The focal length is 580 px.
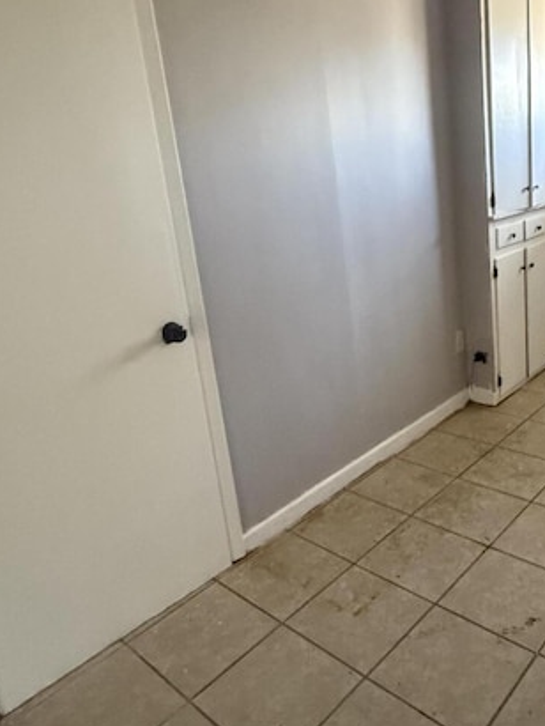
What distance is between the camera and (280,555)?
223 centimetres

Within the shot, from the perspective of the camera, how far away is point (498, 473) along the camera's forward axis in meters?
2.46

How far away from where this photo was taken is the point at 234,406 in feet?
7.03

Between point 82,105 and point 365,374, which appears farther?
point 365,374

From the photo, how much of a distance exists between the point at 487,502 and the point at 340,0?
2.07 m

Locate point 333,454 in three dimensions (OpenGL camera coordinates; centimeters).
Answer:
(28, -38, -251)

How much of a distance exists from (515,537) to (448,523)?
26 centimetres

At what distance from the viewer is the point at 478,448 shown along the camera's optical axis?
106 inches

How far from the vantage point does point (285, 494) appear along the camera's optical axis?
238 cm

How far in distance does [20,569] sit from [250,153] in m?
1.44

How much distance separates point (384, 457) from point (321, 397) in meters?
0.55

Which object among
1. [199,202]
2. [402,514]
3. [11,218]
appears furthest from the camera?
[402,514]

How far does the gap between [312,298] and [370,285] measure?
36 centimetres

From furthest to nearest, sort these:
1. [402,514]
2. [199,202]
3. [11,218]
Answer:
[402,514] → [199,202] → [11,218]

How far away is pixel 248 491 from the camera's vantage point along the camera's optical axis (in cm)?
226

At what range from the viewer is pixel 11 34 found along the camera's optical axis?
152 cm

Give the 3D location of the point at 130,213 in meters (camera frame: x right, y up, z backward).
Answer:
(-0.40, 0.45, -1.76)

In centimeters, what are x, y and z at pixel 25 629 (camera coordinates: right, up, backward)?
(-66, -73, -180)

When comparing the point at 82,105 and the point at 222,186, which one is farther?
the point at 222,186

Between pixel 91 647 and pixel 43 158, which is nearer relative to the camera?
pixel 43 158

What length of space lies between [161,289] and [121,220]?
9.4 inches

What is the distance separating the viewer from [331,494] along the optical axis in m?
2.52

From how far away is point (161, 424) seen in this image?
6.41ft
